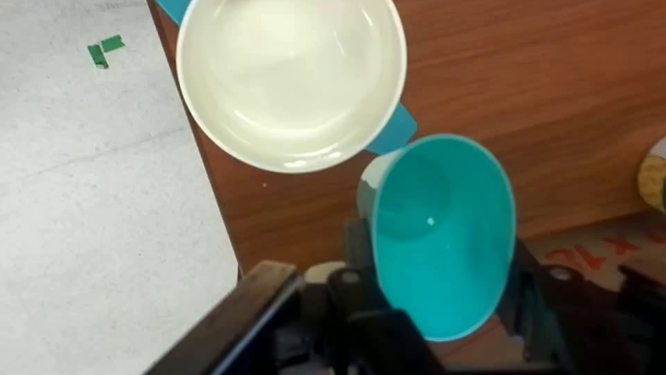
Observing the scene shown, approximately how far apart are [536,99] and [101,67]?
90.9 cm

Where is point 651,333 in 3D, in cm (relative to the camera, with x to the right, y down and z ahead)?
(7.2, 3.3, 11.3)

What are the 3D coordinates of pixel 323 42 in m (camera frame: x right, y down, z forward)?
(-0.006, -0.092, 0.328)

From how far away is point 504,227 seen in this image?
14.4cm

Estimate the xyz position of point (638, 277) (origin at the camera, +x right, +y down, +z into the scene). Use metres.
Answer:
(0.073, 0.022, 0.121)

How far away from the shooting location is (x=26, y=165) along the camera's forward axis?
1.071 m

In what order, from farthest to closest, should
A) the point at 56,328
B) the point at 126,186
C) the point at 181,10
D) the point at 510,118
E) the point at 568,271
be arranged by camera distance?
the point at 56,328
the point at 126,186
the point at 510,118
the point at 181,10
the point at 568,271

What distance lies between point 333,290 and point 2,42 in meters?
1.114

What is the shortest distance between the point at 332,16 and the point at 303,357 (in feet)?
0.829

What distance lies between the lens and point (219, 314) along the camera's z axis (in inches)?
4.41

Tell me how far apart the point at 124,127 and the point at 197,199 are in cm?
20.8

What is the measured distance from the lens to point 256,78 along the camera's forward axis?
33.1 cm

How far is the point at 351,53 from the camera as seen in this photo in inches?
12.93

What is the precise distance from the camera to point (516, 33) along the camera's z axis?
13.25 inches

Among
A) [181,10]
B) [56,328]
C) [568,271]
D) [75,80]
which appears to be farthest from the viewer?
[56,328]

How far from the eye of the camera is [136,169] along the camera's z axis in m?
1.091

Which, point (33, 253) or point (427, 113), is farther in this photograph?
point (33, 253)

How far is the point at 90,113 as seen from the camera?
1046 mm

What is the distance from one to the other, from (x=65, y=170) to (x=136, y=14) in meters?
0.361

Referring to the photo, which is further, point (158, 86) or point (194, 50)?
point (158, 86)

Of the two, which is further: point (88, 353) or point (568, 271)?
point (88, 353)

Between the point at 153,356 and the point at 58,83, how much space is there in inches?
26.34

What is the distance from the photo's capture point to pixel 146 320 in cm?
121.4
